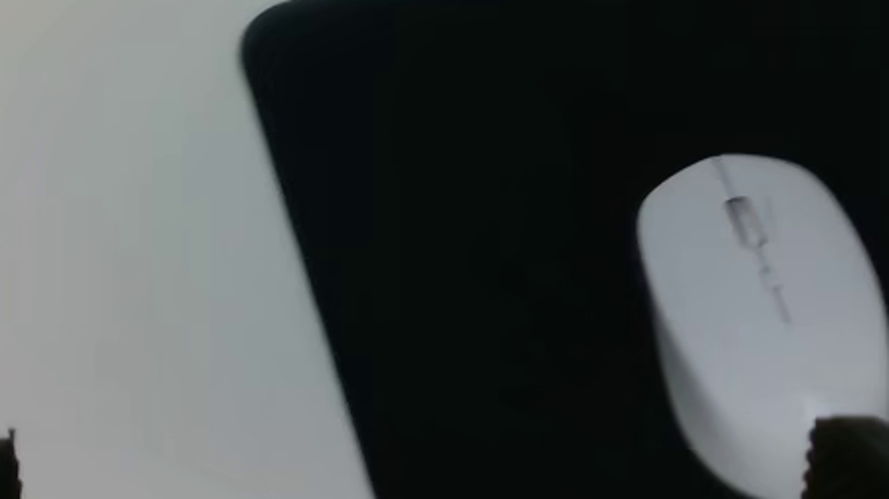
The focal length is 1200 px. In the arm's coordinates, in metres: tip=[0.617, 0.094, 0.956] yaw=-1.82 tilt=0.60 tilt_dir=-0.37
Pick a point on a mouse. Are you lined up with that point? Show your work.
Mouse: pixel (765, 319)
Going straight down, the gripper lands at: (332, 427)
Gap right in the image: about 0.109 m
Gap up in the image: about 0.027 m
Image right, in the arm's axes = (cos(yaw), sin(yaw)) = (cos(-1.82), sin(-1.82)) = (-0.247, -0.969)
Image up, in the arm's axes = (-sin(yaw), cos(yaw)) = (0.969, -0.247)
Move = gap right * image right + gap up * image up = 0.109 * (-0.247, -0.969) + 0.027 * (0.969, -0.247) = (-0.001, -0.112) m
Target = tip + move = (0.617, 0.094) + (-0.001, -0.112) = (0.616, -0.018) m
Length of the move = sqrt((-0.001)^2 + (-0.112)^2) = 0.112 m
Lined up (within 0.02 m)? 0.112 >= 0.02, so no
